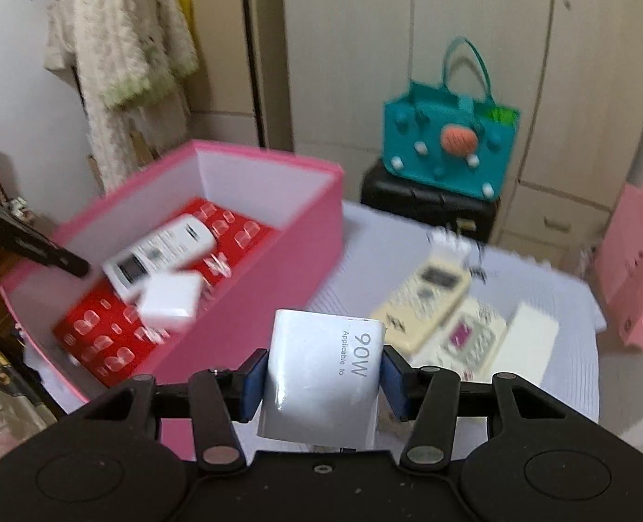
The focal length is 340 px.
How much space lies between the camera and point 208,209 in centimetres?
41.0

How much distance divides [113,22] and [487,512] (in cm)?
94.2

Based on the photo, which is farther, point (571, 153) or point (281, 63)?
point (281, 63)

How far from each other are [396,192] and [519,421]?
802mm

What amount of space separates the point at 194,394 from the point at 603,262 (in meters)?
0.964

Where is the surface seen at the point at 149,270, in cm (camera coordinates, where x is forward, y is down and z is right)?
(32.3, 0.8, -17.4)

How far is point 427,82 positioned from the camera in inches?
31.62

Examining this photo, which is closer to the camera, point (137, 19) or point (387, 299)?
point (387, 299)

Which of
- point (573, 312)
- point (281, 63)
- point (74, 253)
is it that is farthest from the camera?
point (281, 63)

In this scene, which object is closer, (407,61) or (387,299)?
(387,299)

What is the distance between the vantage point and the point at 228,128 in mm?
1264

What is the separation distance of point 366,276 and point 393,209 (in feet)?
1.738

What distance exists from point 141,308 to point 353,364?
0.230 meters

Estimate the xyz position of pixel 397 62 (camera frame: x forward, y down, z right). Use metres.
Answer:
(0.795, -0.528, 0.200)

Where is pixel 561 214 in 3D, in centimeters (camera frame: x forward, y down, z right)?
(88.3, -15.5, 74.2)

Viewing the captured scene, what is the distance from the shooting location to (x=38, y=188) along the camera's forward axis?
1113 mm

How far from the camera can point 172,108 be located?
1140 millimetres

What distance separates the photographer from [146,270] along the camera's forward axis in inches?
12.67

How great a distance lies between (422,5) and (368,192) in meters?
0.521

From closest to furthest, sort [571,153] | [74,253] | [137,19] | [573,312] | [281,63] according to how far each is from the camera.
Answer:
[74,253] < [573,312] < [137,19] < [571,153] < [281,63]

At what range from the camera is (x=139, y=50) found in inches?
25.10

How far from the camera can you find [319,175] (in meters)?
0.338

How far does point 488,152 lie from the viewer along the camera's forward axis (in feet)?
2.233
